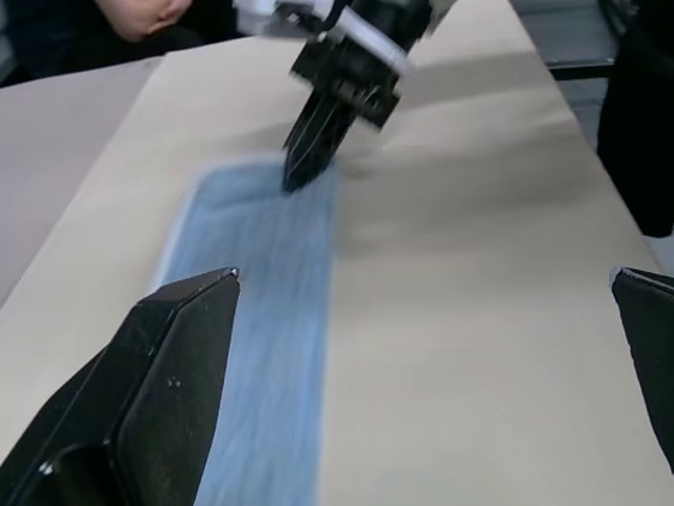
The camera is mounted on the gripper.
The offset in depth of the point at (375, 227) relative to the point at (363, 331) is 6.0 centimeters.
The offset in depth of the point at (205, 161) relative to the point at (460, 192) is 10.3 centimeters.
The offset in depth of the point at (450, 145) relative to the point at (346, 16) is 7.0 centimeters.
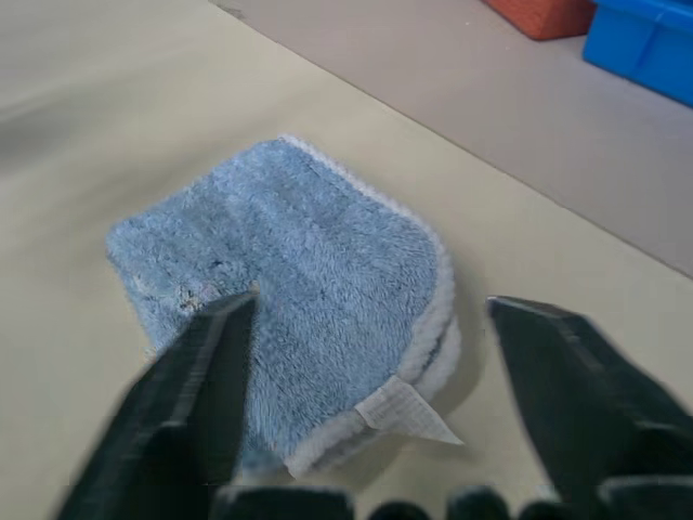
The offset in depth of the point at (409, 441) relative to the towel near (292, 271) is -3.0 centimeters.
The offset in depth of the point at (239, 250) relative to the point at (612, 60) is -14.9 centimeters.
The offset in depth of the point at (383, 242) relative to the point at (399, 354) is 3.0 centimeters.
